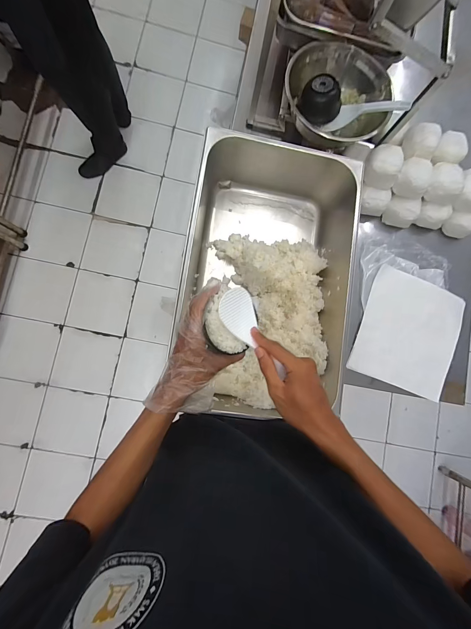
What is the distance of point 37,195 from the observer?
1.456 metres

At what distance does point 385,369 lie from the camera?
0.660 metres

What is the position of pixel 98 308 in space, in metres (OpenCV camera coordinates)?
(-0.733, -0.033, 1.469)

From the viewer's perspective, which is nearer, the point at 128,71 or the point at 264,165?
the point at 264,165

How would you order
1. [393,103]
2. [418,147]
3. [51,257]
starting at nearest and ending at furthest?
[393,103], [418,147], [51,257]

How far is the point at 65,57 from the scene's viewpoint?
2.920ft

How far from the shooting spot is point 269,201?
68.3 centimetres

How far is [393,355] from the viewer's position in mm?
664

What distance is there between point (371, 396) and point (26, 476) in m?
1.859

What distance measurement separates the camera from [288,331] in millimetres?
577

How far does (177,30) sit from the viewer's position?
165.7 cm

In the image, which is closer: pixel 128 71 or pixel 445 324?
pixel 445 324

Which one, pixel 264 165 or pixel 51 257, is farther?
pixel 51 257

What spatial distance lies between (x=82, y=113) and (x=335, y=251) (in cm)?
127.1

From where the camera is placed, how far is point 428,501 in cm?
149.9

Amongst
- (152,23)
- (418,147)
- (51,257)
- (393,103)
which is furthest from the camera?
(152,23)

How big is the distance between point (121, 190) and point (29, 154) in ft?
1.489

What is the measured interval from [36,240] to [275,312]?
1.452m

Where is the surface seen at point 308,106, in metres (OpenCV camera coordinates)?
(0.157, -0.448, 0.593)

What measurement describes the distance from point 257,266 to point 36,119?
1.644 metres

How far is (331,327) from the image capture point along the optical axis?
0.562 meters

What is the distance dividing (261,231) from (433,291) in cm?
45.6

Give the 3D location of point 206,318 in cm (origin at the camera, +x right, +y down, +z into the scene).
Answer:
(-3.9, 0.5, 36.4)
